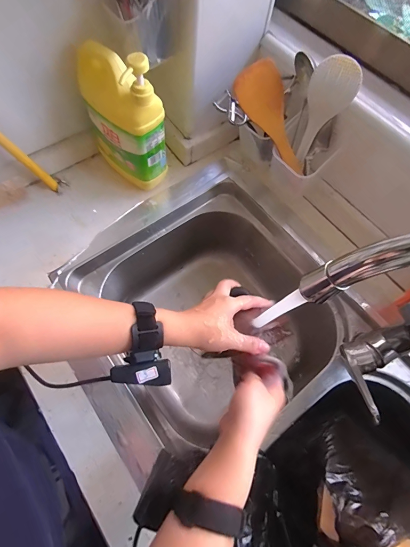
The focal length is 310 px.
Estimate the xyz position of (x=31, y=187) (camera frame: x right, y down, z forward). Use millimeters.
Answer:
(-340, -170, 592)

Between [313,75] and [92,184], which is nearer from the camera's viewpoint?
[313,75]

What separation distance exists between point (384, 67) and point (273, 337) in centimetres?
55.7

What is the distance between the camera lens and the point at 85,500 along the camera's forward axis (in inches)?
16.22

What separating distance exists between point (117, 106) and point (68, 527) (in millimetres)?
547

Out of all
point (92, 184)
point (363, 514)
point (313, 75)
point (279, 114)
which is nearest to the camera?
point (363, 514)

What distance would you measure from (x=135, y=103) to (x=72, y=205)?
24.9 centimetres

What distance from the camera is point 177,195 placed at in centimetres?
61.4

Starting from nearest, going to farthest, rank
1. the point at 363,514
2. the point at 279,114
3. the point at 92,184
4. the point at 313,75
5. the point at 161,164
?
the point at 363,514 < the point at 313,75 < the point at 279,114 < the point at 161,164 < the point at 92,184

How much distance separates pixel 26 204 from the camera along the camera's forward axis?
57.5 cm

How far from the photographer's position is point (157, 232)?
599 mm

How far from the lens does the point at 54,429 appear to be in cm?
43.9

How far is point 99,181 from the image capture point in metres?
0.614

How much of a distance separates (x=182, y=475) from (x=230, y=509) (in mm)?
66

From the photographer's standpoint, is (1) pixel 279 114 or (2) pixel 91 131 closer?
(1) pixel 279 114

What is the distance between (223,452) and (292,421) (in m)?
0.193

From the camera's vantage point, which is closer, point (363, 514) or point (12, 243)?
point (363, 514)

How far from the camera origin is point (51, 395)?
1.469 ft

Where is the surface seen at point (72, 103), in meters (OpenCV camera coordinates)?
(-0.325, -0.419, 0.735)

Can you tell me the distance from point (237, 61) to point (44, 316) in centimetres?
52.1

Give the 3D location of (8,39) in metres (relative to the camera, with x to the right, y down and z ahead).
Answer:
(-0.341, -0.408, 0.511)

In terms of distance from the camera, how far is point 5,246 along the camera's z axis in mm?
542

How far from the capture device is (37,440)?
39.8cm
